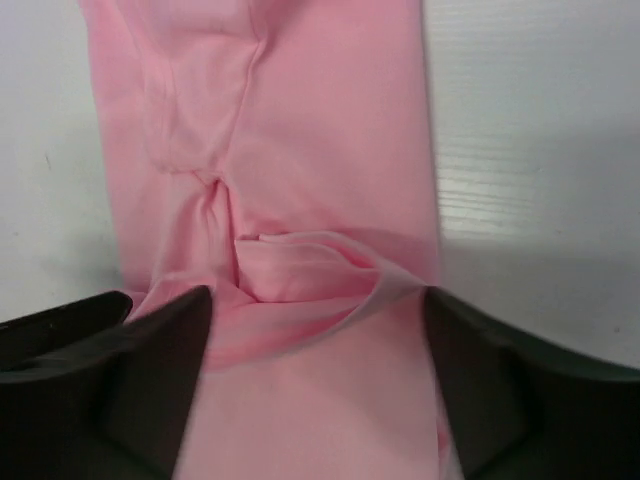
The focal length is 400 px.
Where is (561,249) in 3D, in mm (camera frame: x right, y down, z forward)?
(100, 4, 160)

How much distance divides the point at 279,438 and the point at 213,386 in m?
0.054

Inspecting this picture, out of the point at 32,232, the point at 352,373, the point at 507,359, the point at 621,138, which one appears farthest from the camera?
the point at 32,232

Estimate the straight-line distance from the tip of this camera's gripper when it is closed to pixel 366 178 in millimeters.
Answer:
72

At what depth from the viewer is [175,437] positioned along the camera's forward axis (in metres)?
0.111

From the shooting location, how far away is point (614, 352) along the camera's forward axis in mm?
155

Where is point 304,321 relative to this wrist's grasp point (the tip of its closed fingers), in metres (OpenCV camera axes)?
(-0.004, 0.025, 0.061)

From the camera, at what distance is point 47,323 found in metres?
0.198

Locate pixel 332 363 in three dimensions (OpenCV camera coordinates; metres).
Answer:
(0.008, 0.066, 0.209)

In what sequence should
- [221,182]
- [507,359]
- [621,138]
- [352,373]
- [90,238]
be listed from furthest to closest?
[90,238], [221,182], [352,373], [621,138], [507,359]

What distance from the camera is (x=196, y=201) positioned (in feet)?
0.802

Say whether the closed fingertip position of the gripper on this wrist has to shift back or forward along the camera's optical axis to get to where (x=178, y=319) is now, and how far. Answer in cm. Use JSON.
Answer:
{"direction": "back", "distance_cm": 3.6}

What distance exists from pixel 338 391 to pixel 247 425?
0.242ft

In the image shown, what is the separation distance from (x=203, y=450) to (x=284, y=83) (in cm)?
24.1

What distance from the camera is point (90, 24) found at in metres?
0.288

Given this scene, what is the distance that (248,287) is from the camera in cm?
22.9

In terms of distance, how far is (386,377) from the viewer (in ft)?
0.641

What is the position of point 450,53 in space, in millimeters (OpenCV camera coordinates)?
(59, -82, 174)

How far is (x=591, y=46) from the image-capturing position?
0.150 metres

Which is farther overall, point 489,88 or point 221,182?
point 221,182

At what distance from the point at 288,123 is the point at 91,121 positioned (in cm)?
18.0

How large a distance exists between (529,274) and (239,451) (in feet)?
0.667

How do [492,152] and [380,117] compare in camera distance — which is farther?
[380,117]

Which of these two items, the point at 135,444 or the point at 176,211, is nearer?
the point at 135,444

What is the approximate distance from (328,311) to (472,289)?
0.232 ft

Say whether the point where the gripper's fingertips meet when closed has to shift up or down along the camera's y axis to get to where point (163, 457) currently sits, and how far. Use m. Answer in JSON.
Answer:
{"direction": "down", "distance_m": 0.039}

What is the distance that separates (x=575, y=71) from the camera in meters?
0.153
